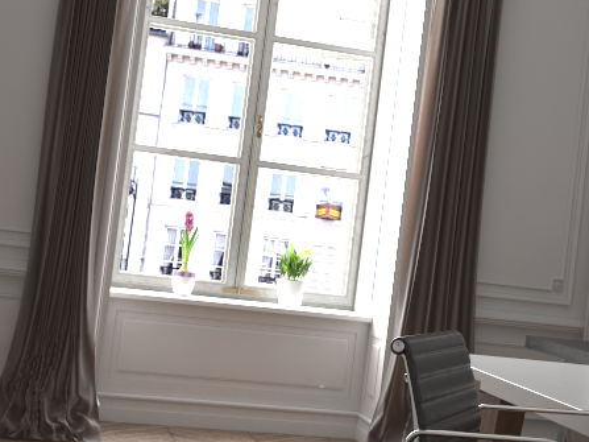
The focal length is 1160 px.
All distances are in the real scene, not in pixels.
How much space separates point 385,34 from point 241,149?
1.11 meters

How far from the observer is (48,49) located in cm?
587

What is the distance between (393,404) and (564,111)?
1.89 meters

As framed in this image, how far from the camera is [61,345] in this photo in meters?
5.78

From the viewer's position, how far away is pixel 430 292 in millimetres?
6131

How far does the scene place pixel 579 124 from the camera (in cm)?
647

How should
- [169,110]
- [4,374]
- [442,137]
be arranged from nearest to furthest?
[4,374] < [442,137] < [169,110]

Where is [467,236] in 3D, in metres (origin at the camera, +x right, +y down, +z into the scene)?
(0.93, 0.08, 6.25)

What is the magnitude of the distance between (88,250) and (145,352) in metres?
0.78

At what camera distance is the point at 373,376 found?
640cm

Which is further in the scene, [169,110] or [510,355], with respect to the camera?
[169,110]

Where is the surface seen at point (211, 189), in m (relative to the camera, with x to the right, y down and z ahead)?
(-0.68, -0.26, 9.63)

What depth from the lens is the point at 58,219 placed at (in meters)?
5.80

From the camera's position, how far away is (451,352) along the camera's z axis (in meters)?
2.81

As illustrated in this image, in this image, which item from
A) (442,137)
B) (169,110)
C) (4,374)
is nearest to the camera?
(4,374)

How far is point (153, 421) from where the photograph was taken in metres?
6.35

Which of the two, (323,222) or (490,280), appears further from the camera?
(323,222)

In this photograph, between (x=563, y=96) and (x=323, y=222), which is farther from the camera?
(x=323, y=222)

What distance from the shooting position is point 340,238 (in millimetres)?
9749

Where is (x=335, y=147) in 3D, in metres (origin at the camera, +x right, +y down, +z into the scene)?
(0.35, -0.62, 9.75)

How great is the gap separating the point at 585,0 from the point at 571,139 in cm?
79

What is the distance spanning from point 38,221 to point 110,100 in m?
0.68

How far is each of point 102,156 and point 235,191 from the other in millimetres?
1249
